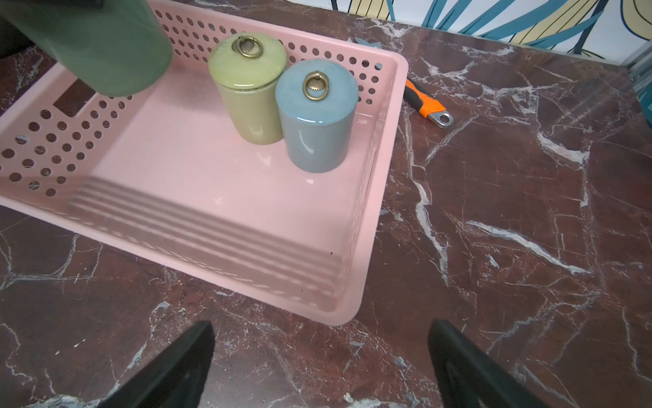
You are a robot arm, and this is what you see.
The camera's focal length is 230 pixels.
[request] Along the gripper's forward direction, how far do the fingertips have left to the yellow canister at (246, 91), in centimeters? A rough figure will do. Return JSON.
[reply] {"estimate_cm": 18}
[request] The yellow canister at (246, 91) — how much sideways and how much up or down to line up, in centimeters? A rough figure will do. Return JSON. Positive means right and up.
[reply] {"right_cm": -7, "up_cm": 8}
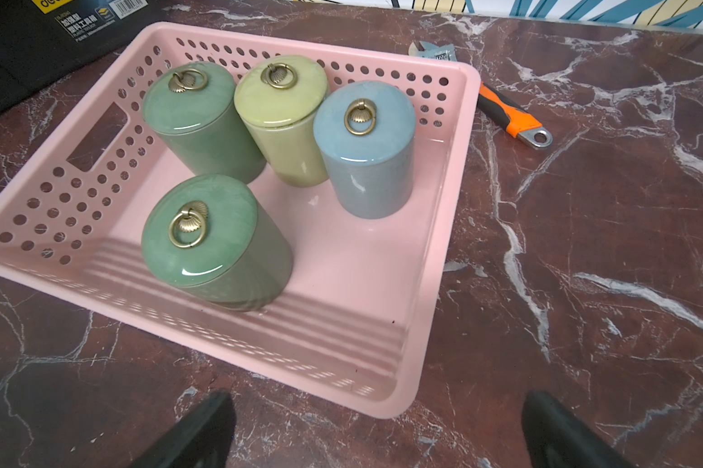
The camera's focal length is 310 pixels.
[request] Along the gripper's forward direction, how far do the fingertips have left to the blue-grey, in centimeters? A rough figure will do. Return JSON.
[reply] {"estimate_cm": 16}
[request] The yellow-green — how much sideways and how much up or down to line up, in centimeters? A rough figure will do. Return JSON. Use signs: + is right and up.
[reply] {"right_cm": -8, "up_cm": 6}
